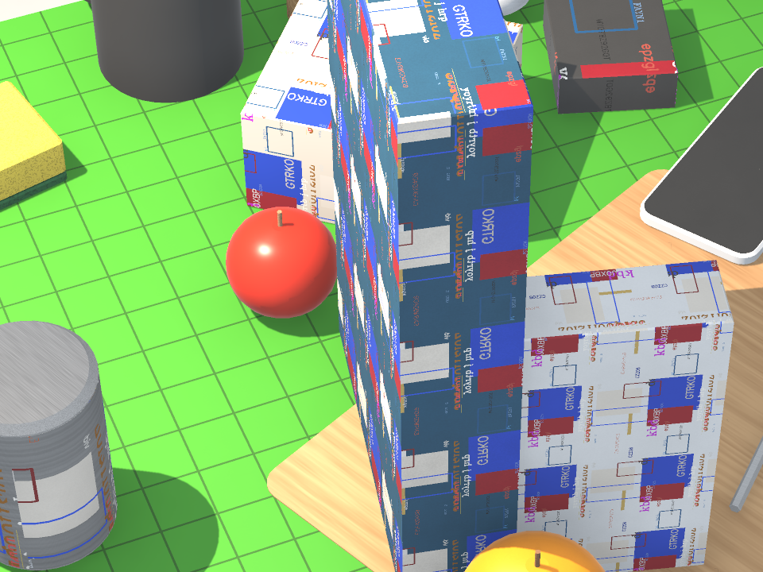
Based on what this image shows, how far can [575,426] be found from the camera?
1183 millimetres

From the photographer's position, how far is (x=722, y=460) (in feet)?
4.322

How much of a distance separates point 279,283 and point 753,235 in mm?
269

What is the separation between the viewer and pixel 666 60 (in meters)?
1.492

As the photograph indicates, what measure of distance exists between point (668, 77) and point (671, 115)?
0.026m

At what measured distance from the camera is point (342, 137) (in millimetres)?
1234

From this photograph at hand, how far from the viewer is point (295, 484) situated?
1310 millimetres

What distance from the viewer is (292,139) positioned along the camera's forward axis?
1.403 meters

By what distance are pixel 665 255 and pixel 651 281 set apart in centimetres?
26.2

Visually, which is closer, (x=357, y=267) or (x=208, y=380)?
(x=357, y=267)

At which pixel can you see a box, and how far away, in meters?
[624, 410], 1.179 meters

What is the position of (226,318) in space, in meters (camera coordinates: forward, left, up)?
(1.392, 0.084, -0.018)

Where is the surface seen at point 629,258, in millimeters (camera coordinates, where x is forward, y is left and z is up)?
(1419, -137, 15)

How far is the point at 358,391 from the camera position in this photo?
1.328 metres

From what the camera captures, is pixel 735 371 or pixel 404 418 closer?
pixel 404 418

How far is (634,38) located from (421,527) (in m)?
0.413

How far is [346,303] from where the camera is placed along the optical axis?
1326 millimetres

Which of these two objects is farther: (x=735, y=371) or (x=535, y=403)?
(x=735, y=371)
